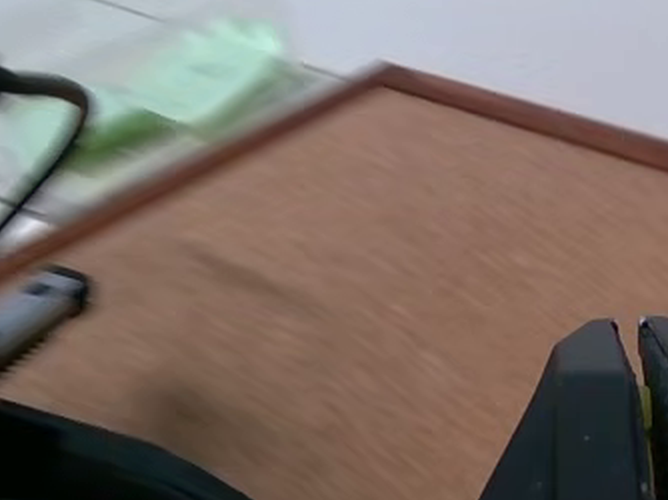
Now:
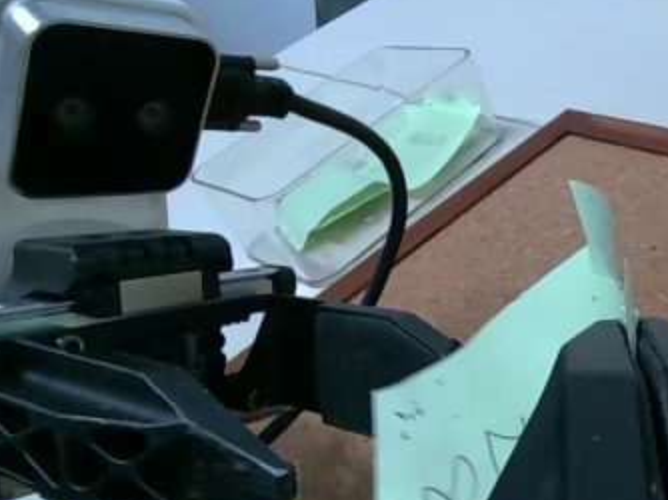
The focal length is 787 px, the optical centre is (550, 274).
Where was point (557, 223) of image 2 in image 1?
[364, 173]
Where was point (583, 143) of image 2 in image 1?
[396, 95]
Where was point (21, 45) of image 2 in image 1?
out of view
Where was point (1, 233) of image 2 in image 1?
out of view
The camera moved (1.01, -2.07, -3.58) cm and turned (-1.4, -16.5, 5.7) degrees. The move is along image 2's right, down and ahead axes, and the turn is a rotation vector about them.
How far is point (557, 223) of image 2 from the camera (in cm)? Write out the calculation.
Same point in image 1: (364, 173)
Lens distortion: small
With the camera's turn undone = (364, 173) rotated by (1.4, 16.5, -5.7) degrees = (584, 164)
Disparity in y = 164 − 223 = -59 px
Pixels from centre = 164 − 274 = -110 px
Depth = (focal length × move down − pixels from centre × move ahead) ÷ disparity = (787 × (-2.07) − (-110) × (-3.58)) ÷ (-59) = (-1629.09 − 393.8) ÷ (-59) = -2022.89 ÷ (-59) = 34.3 cm
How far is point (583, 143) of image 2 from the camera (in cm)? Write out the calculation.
Same point in image 1: (396, 95)
Lens distortion: small
With the camera's turn undone = (396, 95) rotated by (1.4, 16.5, -5.7) degrees = (606, 83)
Disparity in y = 83 − 143 = -60 px
Pixels from centre = 83 − 274 = -191 px
Depth = (focal length × move down − pixels from centre × move ahead) ÷ disparity = (787 × (-2.07) − (-191) × (-3.58)) ÷ (-60) = (-1629.09 − 683.78) ÷ (-60) = -2312.87 ÷ (-60) = 38.5 cm
